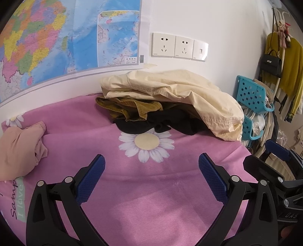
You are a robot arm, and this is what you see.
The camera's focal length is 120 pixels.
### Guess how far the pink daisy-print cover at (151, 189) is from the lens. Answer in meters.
approx. 0.186 meters

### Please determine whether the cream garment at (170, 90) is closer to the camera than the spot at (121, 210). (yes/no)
no

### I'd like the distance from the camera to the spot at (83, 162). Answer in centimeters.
approx. 20.4 centimeters

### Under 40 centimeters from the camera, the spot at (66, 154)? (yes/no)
yes

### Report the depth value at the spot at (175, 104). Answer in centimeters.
approx. 30.5 centimeters

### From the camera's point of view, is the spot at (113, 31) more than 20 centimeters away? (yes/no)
yes

